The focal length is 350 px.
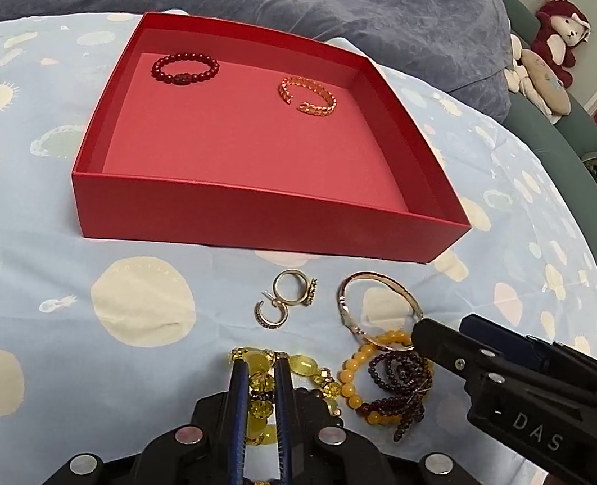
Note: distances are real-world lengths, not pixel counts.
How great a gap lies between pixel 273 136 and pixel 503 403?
244mm

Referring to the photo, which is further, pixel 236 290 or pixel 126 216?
pixel 236 290

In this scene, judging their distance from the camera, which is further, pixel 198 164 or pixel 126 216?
pixel 198 164

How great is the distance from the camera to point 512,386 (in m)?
0.10

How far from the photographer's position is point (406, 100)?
450mm

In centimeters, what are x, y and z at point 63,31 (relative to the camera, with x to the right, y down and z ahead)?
(-26.4, -26.2, 28.2)

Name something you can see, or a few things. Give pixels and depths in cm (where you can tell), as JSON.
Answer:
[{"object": "rose-gold bangle", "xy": [378, 307]}, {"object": "red box", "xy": [259, 217], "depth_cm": 17.6}, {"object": "dark purple bead strand", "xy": [401, 391]}, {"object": "ring", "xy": [294, 286]}, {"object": "hoop earring", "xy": [271, 314]}, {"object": "yellow bead bracelet", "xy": [259, 391]}]

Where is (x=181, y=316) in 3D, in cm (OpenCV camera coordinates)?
(-5.8, 3.6, 16.2)

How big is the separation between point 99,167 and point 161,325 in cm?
10.5

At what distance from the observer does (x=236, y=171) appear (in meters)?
0.23

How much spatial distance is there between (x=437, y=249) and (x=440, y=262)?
0.03 metres

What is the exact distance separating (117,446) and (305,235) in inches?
5.79

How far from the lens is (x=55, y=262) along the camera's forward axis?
0.15 meters

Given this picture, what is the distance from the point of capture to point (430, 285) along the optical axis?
24.3cm

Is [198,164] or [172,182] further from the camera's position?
[198,164]

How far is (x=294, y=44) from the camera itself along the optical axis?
0.32 m

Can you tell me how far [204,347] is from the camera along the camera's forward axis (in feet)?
0.52

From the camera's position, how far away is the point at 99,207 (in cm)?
14.6
